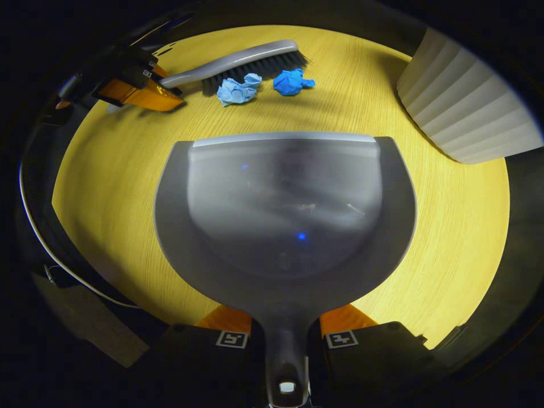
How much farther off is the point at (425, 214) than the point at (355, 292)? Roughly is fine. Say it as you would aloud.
five centimetres
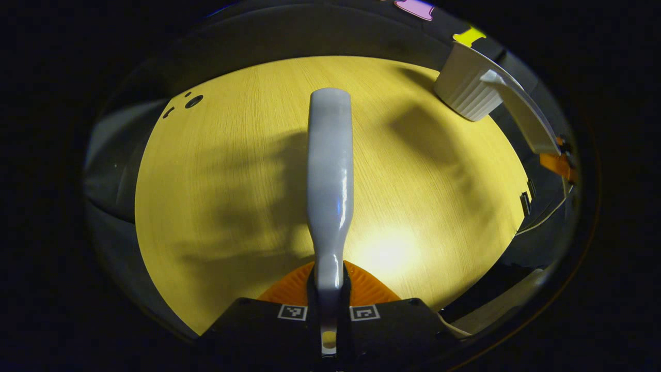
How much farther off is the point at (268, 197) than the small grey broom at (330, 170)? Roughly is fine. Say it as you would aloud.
seven centimetres
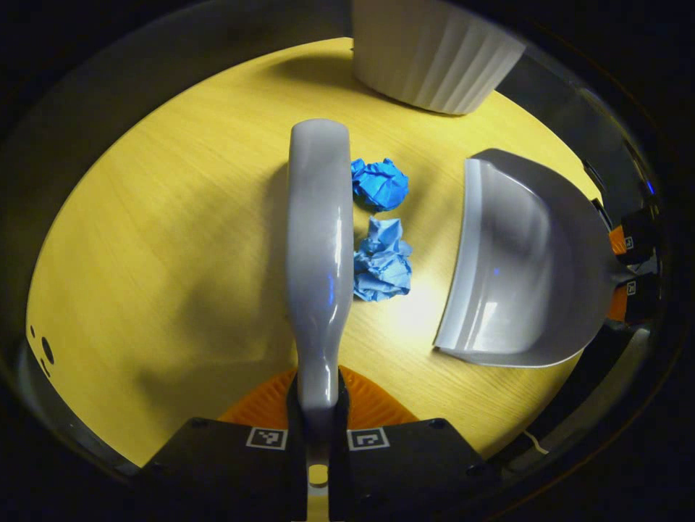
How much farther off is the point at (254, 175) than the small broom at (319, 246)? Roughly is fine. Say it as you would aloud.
seven centimetres
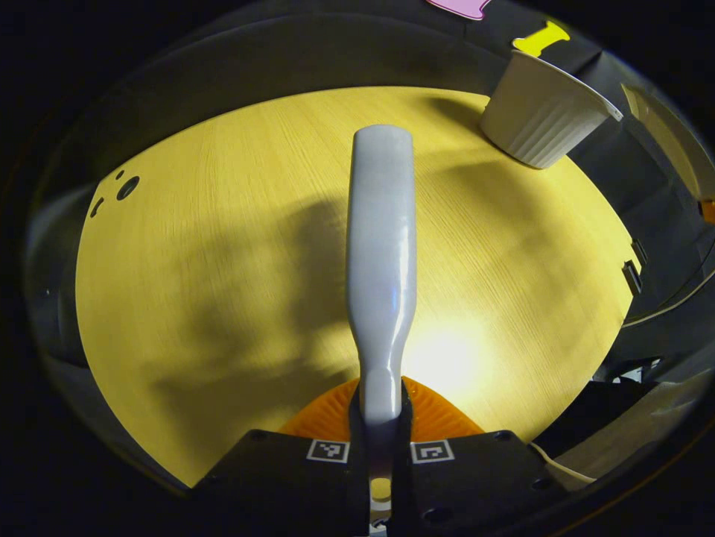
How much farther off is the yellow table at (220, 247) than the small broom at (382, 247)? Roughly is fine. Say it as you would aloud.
nine centimetres
